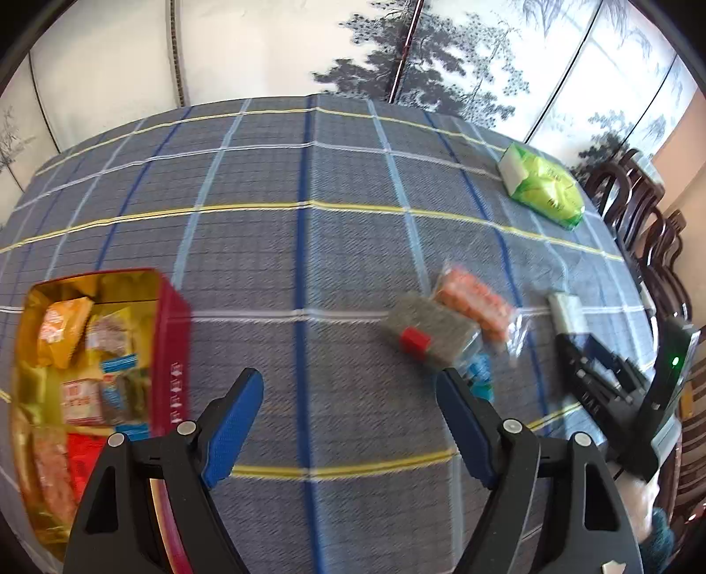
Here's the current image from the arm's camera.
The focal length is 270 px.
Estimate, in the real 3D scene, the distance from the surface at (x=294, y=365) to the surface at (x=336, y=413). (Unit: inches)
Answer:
about 1.7 inches
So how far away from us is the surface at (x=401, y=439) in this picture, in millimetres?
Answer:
about 165 millimetres
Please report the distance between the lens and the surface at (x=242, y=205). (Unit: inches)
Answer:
about 9.1 inches
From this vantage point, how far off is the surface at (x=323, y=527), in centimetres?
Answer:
about 12.9 centimetres
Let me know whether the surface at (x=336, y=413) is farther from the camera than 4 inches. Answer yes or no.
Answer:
yes
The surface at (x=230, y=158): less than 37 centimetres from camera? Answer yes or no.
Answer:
yes
